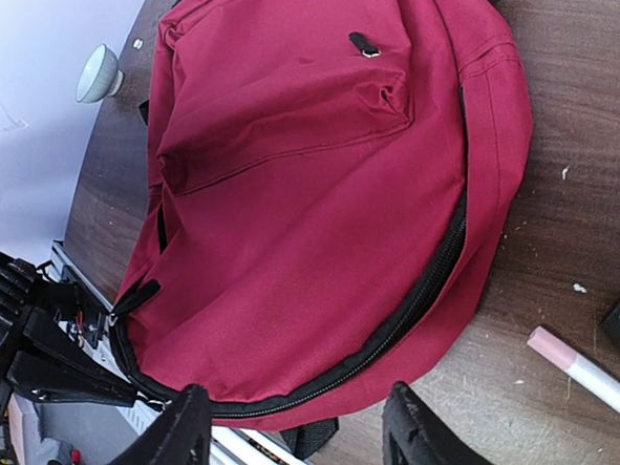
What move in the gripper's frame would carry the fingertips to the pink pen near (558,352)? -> right by 14.7 centimeters; down by 4.4 centimeters; forward by 4.1 centimeters
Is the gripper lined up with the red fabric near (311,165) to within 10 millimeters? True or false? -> false
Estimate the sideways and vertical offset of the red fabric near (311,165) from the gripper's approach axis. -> right by 1.1 centimeters; up by 2.4 centimeters
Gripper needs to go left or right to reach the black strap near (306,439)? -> right
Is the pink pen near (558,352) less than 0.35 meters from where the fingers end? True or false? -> true
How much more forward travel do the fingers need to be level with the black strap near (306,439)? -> 7.9 centimeters
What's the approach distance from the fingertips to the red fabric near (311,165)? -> 15.3 centimeters
